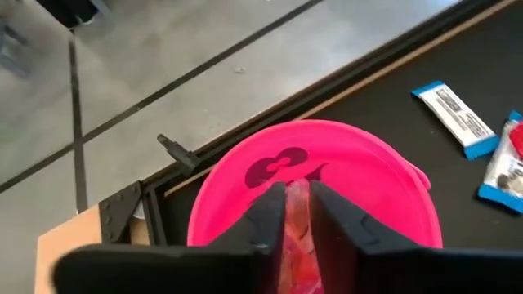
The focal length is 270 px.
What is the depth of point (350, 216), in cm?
7.2
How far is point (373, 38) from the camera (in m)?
1.418
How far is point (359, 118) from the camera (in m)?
0.305
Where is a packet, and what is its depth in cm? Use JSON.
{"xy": [475, 135], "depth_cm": 25.2}
